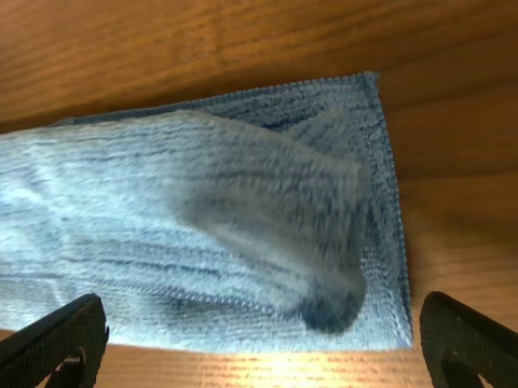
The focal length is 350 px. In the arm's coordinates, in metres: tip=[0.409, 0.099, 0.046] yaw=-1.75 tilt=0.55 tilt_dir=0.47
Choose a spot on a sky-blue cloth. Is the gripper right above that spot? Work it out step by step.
Sky-blue cloth: pixel (204, 209)
Where the gripper would land: (289, 289)
Offset right in the image ≈ -0.032 m
Offset up in the image ≈ 0.029 m
Image right, in the arm's axes = (cos(yaw), sin(yaw)) = (cos(-1.75), sin(-1.75)) = (-0.178, -0.984)
Image up, in the arm's axes = (-sin(yaw), cos(yaw)) = (0.984, -0.178)
Move = offset right * image right + offset up * image up = -0.032 * (-0.178, -0.984) + 0.029 * (0.984, -0.178) = (0.034, 0.026) m
Goal = tip + move = (0.409, 0.099) + (0.034, 0.026) = (0.443, 0.125) m
Length of the move = sqrt(0.034^2 + 0.026^2) = 0.043 m
Lined up (within 0.02 m)? 0.043 >= 0.02, so no
